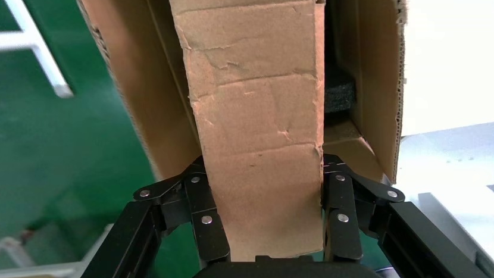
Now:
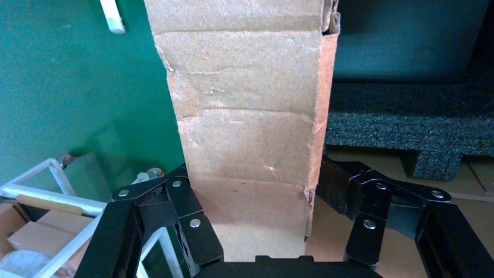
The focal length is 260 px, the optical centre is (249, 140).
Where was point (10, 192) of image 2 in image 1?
out of view
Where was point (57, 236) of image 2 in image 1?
out of view
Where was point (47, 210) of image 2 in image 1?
out of view
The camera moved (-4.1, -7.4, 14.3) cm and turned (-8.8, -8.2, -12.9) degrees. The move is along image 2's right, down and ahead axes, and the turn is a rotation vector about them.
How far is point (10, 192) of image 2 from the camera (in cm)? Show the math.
Match in image 1: out of view, so can't triangulate
Depth by eye ≈ 141.0 cm
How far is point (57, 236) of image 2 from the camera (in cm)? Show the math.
Match in image 1: out of view, so can't triangulate
Depth by eye ≈ 117.5 cm
